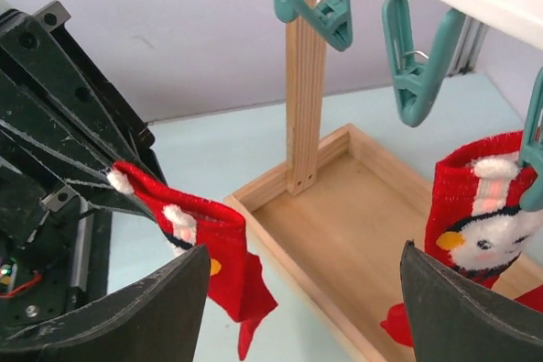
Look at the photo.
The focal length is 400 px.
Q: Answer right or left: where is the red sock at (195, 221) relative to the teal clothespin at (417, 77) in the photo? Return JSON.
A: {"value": "left"}
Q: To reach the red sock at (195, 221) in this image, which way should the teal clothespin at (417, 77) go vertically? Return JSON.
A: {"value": "down"}
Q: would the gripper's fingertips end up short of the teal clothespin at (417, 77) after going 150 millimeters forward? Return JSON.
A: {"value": false}
